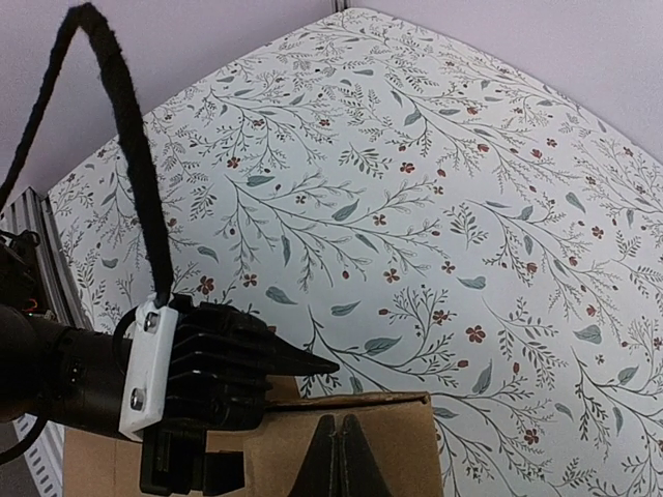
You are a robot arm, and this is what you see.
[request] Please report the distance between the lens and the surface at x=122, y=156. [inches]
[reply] 17.7 in
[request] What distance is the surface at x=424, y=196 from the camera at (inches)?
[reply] 14.3 in
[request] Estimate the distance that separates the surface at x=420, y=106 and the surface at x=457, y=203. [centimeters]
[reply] 16.8 cm
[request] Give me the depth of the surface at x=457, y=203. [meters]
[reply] 0.356 m
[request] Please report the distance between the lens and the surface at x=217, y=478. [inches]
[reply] 5.1 in
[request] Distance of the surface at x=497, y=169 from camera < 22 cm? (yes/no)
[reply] No
